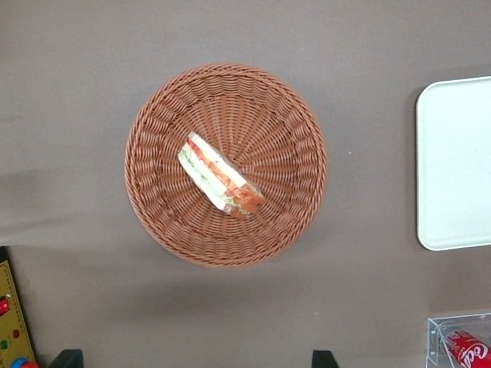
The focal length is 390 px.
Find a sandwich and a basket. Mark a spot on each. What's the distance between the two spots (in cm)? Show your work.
Sandwich: pixel (220, 176), depth ≈ 50.6 cm
Basket: pixel (157, 187), depth ≈ 60.6 cm
Gap across the image ≈ 10.1 cm
Depth gap = 60.6 - 50.6 = 10.0 cm
Total distance = √(gap across the image² + depth gap²) = √(10.1² + 10.0²) = 14.2 cm
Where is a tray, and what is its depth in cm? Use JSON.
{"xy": [482, 162], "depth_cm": 61.6}
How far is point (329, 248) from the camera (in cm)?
64.7
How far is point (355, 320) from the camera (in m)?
0.675
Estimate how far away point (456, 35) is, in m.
0.579
